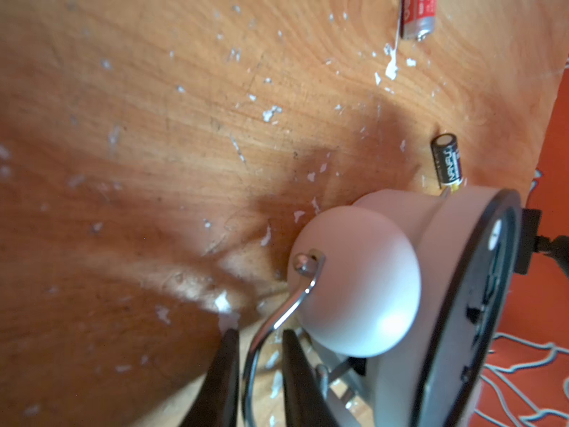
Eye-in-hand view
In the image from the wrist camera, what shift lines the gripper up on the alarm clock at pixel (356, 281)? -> Right by 3.0 centimeters, up by 3.5 centimeters.
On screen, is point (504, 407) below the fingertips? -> Yes.
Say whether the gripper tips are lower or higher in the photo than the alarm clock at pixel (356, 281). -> Lower.
